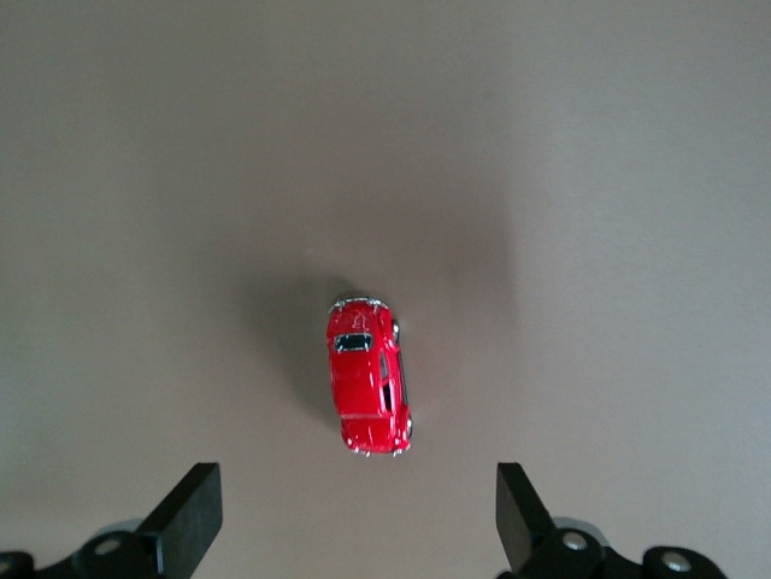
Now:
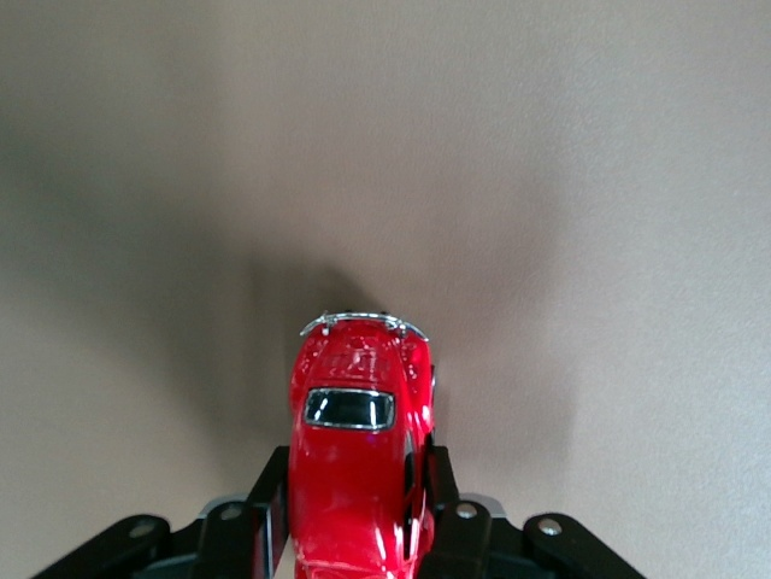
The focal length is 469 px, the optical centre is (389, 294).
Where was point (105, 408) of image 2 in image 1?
[324, 536]
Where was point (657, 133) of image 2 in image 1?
[573, 404]
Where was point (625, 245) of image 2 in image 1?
[569, 450]
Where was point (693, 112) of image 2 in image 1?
[587, 395]
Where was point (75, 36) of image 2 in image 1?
[296, 375]
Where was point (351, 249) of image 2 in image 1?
[440, 458]
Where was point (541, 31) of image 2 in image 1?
[513, 366]
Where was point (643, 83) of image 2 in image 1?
[563, 385]
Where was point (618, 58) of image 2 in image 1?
[550, 375]
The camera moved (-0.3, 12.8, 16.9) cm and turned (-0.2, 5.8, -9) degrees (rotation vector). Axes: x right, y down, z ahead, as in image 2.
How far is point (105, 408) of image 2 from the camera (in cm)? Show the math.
In image 1: (324, 536)
Lens distortion: small
Corrected for the turn = (324, 536) rotated by (0.2, -5.8, 9) degrees = (237, 522)
Shift in x = 237 − 105 = 132 px
Pixels from centre = 237 − 389 = -152 px
Depth = (focal length × move right − pixels from centre × move ahead) ÷ shift = (469 × (-0.3) − (-152) × 16.9) ÷ 132 = (-140.7 − (-2568.8)) ÷ 132 = 2428.1 ÷ 132 = 18.4 cm
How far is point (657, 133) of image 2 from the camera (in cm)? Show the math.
In image 1: (573, 404)
Lens distortion: small
Corrected for the turn = (573, 404) rotated by (0.2, -5.8, 9) degrees = (502, 422)
Shift in y = 422 − 133 = 289 px
Pixels from centre = 422 − 294 = 128 px
Depth = (focal length × move down − pixels from centre × move ahead) ÷ shift = (469 × 12.8 − 128 × 16.9) ÷ 289 = (6003.2 − 2163.2) ÷ 289 = 3840 ÷ 289 = 13.3 cm
